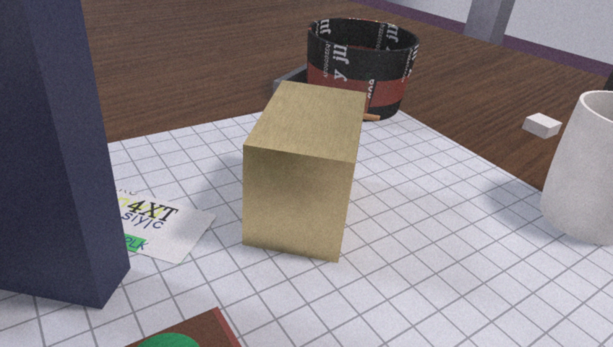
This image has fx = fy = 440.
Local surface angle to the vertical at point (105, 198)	0°
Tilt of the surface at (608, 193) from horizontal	87°
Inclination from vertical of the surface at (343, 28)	3°
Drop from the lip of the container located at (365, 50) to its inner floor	0.07m
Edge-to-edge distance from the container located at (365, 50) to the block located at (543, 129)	0.14m
